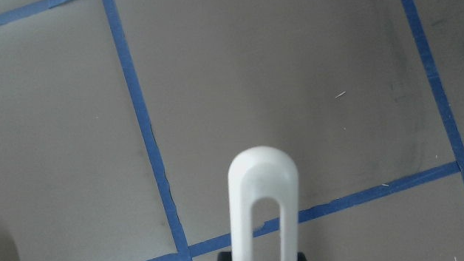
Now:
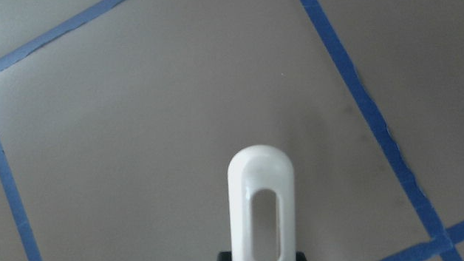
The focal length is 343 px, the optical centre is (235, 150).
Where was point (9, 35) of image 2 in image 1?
out of view
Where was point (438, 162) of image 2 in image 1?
[196, 199]
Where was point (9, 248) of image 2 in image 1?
out of view
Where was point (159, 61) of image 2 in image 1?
[6, 87]
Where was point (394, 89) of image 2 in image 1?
[177, 142]
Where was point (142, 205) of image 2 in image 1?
out of view
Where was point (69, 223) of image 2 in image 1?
out of view
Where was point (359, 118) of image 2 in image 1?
[149, 159]
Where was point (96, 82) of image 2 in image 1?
out of view
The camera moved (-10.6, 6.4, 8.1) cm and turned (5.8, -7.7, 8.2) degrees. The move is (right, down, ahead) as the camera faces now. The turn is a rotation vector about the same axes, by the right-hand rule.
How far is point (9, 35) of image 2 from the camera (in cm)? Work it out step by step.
In image 1: out of view, so can't triangulate
Depth ≈ 26.1 cm
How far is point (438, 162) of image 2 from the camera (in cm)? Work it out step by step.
In image 1: (196, 199)
Lens distortion: small
With the camera's turn undone = (196, 199) rotated by (-5.8, 7.7, -8.2) degrees = (252, 237)
Parallax in x = 252 − 438 = -186 px
Pixels from centre = 252 − 235 = 17 px
Depth = (focal length × move right − pixels from centre × move ahead) / parallax = (343 × (-10.6) − 17 × 8.1) / (-186) = (-3635.8 − 137.7) / (-186) = -3773.5 / (-186) = 20.3 cm
